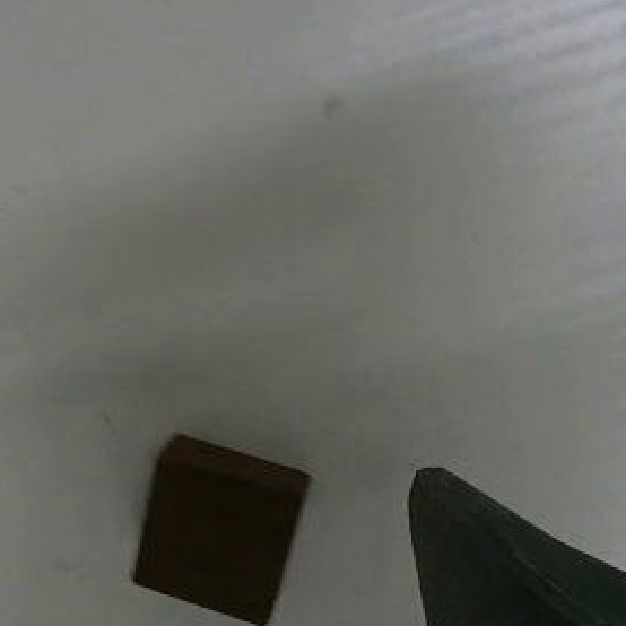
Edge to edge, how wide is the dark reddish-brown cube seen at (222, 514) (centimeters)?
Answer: Maybe 2.9 centimeters.
